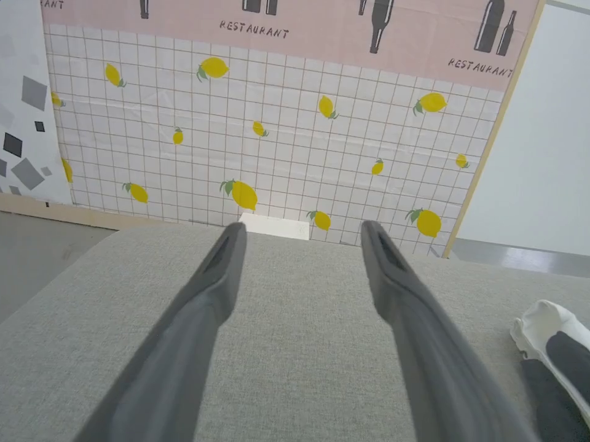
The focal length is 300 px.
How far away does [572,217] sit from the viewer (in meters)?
1.142

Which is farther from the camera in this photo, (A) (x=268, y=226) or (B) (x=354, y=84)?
(A) (x=268, y=226)

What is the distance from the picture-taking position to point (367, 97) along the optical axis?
2.658 feet

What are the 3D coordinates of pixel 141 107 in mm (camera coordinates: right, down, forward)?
(-443, -327, 845)

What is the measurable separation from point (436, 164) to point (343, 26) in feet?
1.506

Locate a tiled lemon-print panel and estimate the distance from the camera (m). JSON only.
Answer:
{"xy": [268, 123], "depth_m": 0.852}

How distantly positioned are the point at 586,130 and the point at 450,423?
1385 millimetres

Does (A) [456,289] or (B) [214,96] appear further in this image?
(B) [214,96]

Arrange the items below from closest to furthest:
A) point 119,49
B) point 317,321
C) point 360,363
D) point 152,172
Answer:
point 360,363 < point 317,321 < point 119,49 < point 152,172

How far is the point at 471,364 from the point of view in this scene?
2.98 inches

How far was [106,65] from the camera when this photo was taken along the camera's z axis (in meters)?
0.796

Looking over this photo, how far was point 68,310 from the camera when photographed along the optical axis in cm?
28.8

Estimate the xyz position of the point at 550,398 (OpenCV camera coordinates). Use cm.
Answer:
(20.7, 14.4, 24.0)

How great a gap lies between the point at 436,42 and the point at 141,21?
75.9 centimetres

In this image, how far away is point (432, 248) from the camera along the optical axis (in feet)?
3.268

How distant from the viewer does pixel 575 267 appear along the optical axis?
1187 mm

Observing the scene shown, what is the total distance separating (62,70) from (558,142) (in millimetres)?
1591

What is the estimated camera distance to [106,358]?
246 millimetres
